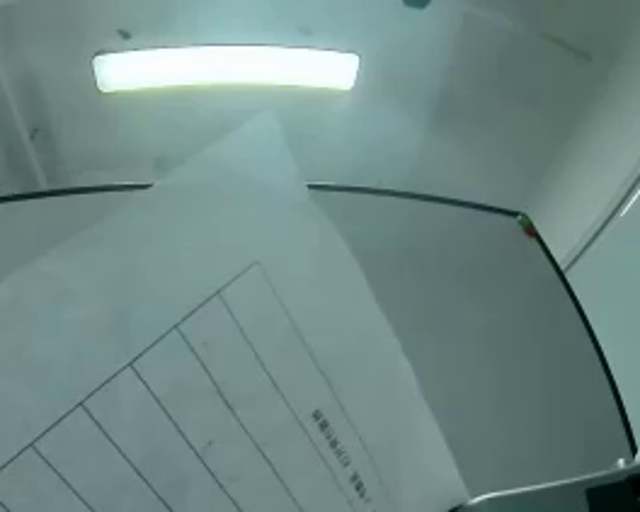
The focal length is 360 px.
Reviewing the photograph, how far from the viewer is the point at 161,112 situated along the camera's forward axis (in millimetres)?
2385

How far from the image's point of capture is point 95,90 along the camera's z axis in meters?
2.13

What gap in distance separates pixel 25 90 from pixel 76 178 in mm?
757

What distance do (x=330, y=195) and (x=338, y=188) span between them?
0.04 meters

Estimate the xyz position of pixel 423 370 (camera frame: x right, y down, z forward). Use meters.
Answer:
(0.147, 0.147, 0.522)

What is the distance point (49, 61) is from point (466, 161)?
3.02 metres

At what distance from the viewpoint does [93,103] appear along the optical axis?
2.17 m

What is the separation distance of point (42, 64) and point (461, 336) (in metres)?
2.63

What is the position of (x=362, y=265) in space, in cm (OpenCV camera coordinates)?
(6.8, 1.5, 64.2)

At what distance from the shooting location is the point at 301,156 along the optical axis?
288.5 centimetres

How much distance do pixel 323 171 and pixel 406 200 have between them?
2236mm

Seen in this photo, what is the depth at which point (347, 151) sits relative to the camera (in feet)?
9.62

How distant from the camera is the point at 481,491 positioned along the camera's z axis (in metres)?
0.42

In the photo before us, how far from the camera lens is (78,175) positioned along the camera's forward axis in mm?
2461

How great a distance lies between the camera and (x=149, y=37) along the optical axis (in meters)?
2.05

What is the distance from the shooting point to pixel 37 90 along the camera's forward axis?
6.459 feet

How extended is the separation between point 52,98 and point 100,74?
36.54 inches

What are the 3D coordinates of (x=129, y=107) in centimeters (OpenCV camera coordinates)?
(-115.1, -106.3, 228.7)
